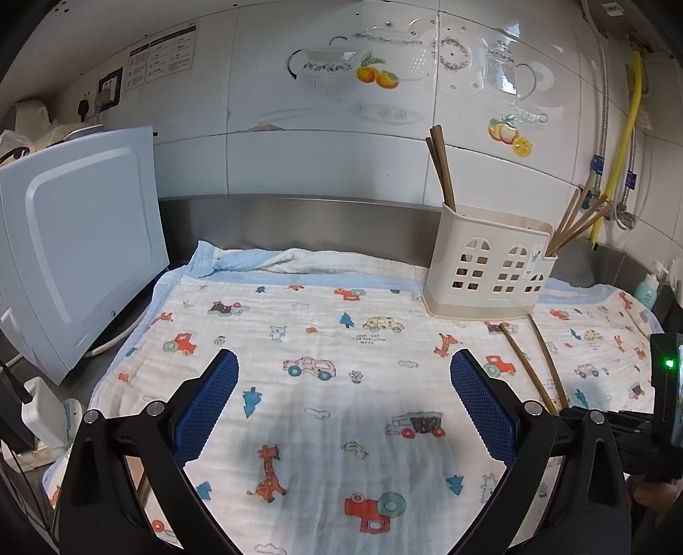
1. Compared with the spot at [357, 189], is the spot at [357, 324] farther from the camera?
no
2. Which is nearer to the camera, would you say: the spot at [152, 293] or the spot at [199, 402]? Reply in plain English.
The spot at [199, 402] is closer to the camera.
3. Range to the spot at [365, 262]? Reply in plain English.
I'd say 416 mm.
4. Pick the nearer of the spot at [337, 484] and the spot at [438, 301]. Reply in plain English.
Should be the spot at [337, 484].
